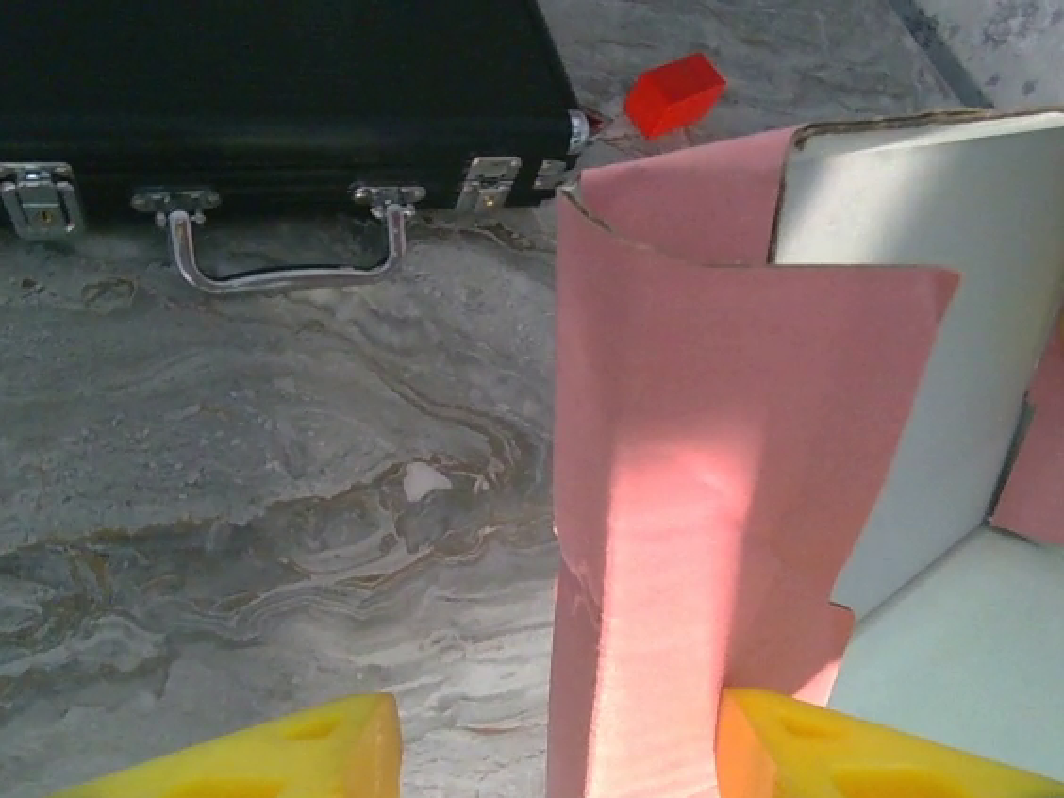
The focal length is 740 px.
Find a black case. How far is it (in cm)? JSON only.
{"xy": [85, 112], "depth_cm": 28.0}
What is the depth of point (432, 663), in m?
0.312
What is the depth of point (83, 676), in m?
0.268
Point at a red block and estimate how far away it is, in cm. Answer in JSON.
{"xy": [676, 93], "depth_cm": 46.2}
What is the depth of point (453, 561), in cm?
33.2
